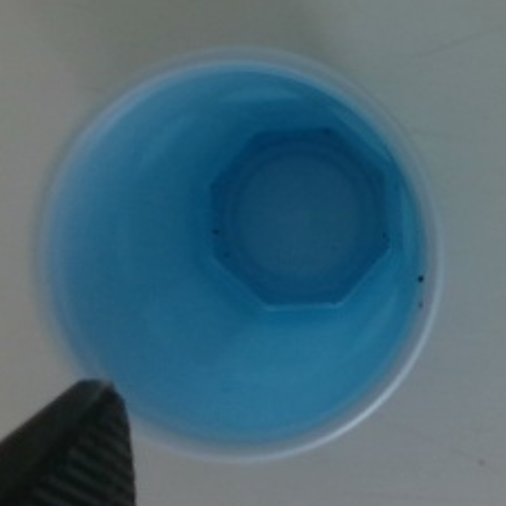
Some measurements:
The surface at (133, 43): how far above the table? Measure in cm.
0.0 cm
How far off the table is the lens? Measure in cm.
24.9 cm
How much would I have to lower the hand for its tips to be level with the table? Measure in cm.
13.0 cm
